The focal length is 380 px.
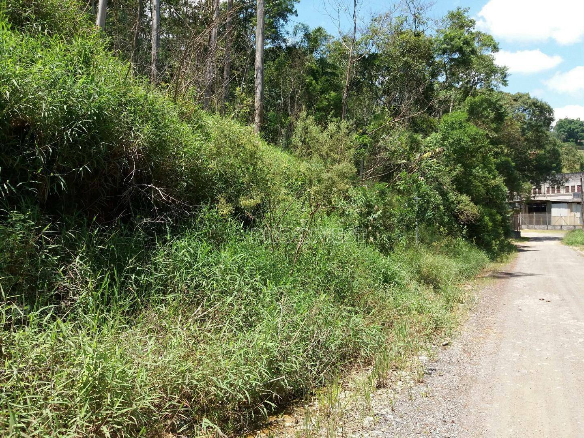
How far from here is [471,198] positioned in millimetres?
15688

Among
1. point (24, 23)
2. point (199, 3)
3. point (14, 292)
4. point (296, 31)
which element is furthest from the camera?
point (296, 31)

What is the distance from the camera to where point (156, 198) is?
562 centimetres

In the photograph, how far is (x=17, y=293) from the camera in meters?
3.80

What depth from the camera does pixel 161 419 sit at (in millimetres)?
3275

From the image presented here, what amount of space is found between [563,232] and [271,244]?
140 ft

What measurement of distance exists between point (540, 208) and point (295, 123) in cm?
4653

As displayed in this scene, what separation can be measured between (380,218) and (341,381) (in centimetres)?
557

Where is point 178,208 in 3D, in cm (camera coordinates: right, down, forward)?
(-175, -17, 593)

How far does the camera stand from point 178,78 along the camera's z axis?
7.52 metres

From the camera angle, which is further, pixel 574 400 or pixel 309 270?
pixel 309 270

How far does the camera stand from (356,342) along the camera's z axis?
532 centimetres

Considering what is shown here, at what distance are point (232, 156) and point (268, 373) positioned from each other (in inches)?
147

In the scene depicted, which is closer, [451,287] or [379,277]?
[379,277]

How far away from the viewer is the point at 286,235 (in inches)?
272

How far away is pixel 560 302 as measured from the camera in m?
8.23

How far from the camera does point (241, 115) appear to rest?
408 inches

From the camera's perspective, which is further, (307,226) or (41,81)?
(307,226)

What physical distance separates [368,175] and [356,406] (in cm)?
1045

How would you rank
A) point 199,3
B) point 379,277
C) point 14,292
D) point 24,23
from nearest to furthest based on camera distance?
point 14,292
point 24,23
point 379,277
point 199,3

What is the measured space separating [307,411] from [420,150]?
469 inches

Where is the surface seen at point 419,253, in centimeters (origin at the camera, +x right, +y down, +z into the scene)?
(330, 89, 996)

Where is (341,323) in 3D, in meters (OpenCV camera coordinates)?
(0.67, 1.43, 5.25)
